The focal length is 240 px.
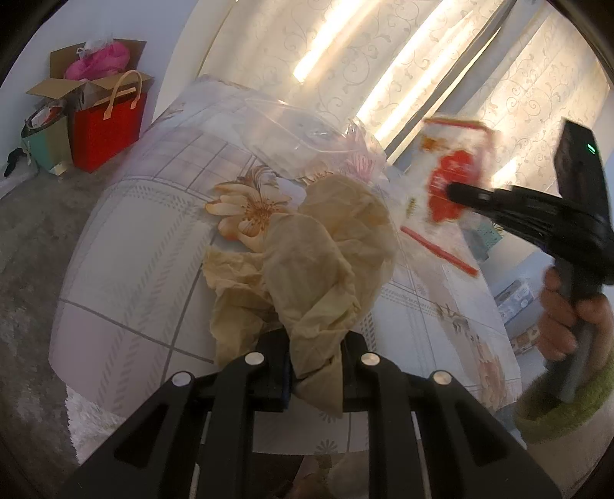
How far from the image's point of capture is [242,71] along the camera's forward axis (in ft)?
2.70

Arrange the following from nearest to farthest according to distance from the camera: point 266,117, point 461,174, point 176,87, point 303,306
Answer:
point 303,306
point 461,174
point 266,117
point 176,87

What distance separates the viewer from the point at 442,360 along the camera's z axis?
179mm

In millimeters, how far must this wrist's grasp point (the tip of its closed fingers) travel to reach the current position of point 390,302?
94

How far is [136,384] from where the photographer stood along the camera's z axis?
6.8cm

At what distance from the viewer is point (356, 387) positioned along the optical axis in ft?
0.23

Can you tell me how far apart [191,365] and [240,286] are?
0.141ft

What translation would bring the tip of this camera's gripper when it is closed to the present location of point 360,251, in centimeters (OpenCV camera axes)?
(2.3, -3.8, -3.1)

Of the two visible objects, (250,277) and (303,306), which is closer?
(303,306)

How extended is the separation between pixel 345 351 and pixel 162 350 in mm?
78

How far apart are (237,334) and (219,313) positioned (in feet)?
0.04

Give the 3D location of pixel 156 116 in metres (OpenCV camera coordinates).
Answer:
(-0.672, -0.633, 0.749)

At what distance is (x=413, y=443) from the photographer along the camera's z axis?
4.2 cm

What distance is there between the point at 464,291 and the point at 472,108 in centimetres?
102.1

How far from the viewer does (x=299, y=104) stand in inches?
36.55

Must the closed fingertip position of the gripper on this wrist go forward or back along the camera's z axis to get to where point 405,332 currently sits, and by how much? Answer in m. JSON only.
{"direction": "forward", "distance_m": 0.047}

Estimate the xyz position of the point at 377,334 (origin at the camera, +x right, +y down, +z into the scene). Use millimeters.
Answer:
(50, 55, 160)

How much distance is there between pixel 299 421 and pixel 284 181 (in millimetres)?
201

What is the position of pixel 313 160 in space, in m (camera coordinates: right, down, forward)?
(0.009, -0.131, 0.298)

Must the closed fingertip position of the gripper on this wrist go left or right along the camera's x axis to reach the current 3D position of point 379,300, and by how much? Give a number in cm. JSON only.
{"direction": "right", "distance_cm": 5.9}

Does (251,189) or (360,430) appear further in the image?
(251,189)

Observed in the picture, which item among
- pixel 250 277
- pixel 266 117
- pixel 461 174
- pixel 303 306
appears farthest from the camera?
pixel 266 117

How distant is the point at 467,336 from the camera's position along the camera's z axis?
0.23 metres

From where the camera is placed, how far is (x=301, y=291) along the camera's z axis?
8.8 cm

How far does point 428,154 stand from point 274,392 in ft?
0.79

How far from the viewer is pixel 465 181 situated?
17.4cm
